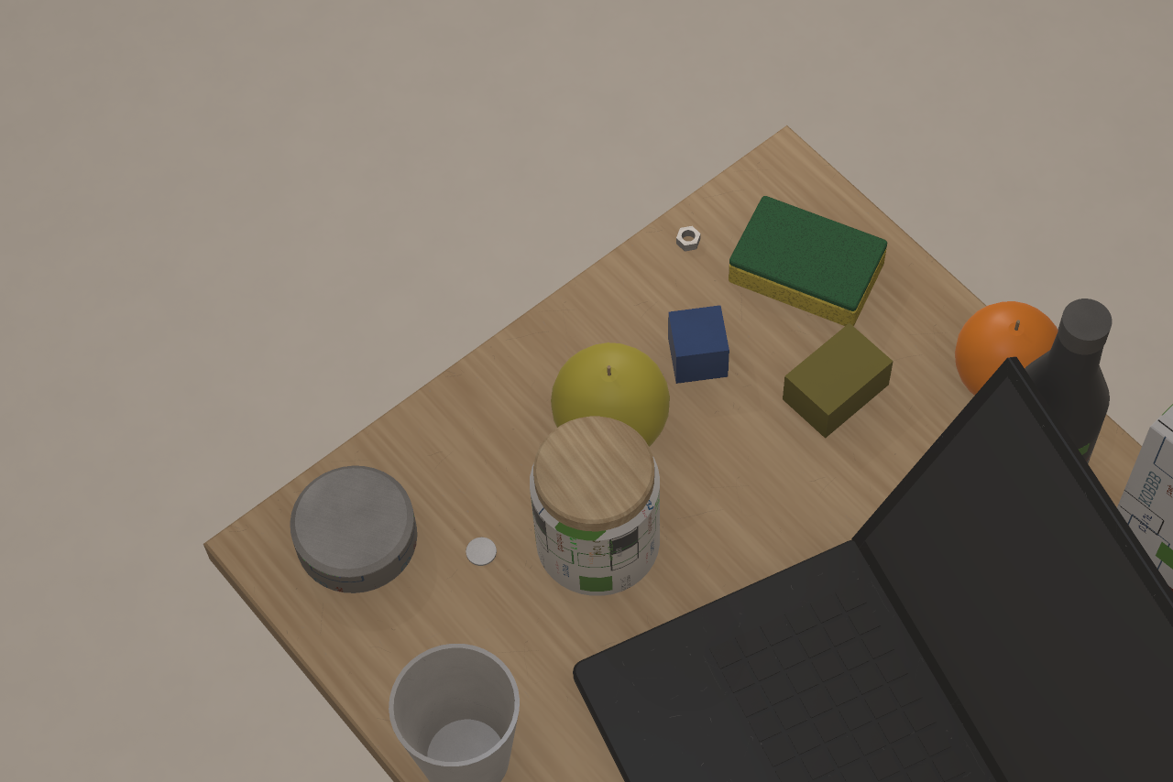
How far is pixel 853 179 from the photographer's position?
2.79 m

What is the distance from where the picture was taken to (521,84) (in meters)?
2.88

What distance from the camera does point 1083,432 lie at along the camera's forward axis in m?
1.39

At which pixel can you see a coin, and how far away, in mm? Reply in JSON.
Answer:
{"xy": [481, 551], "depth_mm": 1516}

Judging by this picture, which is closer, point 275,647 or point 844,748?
point 844,748

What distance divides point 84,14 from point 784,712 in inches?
73.62

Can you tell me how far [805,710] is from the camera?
4.726 ft

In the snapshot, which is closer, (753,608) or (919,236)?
(753,608)

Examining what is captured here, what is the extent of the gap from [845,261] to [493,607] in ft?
1.19

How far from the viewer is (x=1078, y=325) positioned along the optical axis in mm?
1325

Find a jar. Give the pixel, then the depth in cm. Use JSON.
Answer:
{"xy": [596, 505], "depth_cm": 140.6}

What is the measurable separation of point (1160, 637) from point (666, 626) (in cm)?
33.9

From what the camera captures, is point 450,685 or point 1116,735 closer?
point 1116,735

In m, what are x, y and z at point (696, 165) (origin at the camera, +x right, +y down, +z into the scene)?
(0.141, -0.291, 2.807)

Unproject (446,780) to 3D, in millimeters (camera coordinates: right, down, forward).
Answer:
(-88, 246, 1380)

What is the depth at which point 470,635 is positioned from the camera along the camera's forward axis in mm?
1487

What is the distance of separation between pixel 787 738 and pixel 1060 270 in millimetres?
1412

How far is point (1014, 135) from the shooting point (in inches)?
110.85

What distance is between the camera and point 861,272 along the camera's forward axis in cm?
158.6
